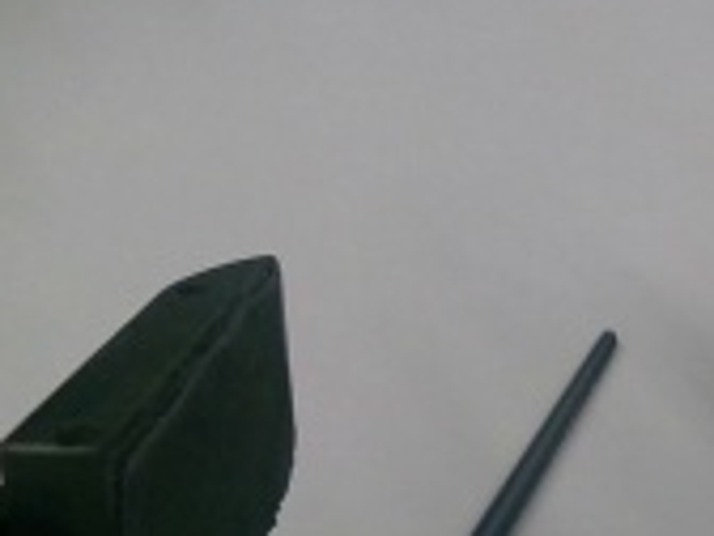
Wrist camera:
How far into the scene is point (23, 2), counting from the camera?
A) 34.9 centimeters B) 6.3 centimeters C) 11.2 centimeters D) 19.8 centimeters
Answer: A)
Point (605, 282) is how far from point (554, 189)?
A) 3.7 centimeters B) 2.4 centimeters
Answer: A)
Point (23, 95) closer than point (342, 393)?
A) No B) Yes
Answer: A)
